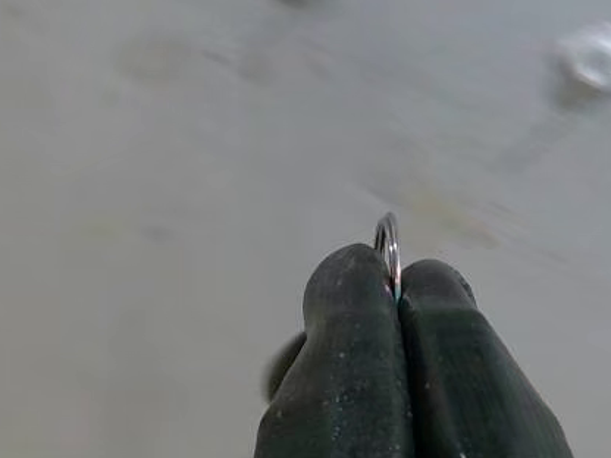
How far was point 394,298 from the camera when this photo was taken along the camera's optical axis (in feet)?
0.272

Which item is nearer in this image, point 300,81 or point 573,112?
point 573,112

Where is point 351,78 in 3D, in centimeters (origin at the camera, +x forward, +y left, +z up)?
(49.6, -3.8, 12.3)

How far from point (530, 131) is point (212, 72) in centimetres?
28.1

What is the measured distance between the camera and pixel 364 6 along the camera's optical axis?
0.482 metres

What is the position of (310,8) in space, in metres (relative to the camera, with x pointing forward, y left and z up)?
(0.500, -0.005, 0.180)

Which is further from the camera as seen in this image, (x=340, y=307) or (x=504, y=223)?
(x=504, y=223)

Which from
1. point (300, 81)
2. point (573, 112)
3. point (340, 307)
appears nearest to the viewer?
point (340, 307)

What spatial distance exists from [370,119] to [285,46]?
0.318 feet

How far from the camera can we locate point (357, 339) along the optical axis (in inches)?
2.68

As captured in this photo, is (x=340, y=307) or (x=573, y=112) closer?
(x=340, y=307)

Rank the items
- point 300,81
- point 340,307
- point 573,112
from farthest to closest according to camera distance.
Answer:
point 300,81
point 573,112
point 340,307

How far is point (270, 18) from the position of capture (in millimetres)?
516

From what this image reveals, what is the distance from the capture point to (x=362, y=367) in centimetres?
6.4

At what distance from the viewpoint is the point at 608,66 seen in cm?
41.3

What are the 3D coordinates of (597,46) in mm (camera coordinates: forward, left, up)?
(415, -205, 128)

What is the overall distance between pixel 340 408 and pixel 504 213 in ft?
1.414

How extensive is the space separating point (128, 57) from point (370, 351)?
1.882 feet

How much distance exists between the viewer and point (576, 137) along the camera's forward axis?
430 millimetres

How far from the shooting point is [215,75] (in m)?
0.548

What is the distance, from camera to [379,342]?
2.68 inches

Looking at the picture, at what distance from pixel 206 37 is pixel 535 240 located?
0.332m

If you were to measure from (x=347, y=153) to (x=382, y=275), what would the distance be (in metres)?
0.428
